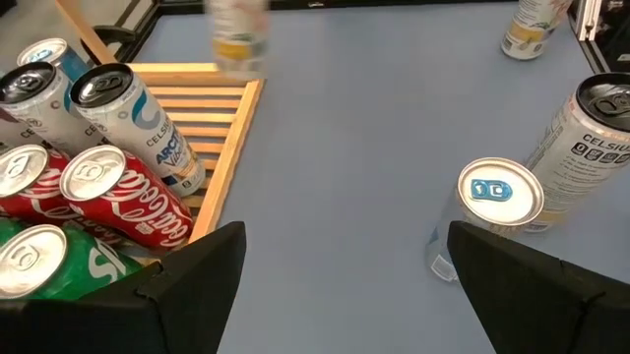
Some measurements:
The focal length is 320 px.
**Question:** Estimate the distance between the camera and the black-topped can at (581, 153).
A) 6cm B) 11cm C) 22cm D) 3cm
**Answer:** C

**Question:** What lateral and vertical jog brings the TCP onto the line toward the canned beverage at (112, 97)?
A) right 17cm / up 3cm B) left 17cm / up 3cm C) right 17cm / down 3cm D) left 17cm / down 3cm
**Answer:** B

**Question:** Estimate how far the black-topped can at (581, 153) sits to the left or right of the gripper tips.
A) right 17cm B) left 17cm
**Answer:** A

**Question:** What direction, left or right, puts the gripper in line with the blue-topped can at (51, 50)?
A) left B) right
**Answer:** A

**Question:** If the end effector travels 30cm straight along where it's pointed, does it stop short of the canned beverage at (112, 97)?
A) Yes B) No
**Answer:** B

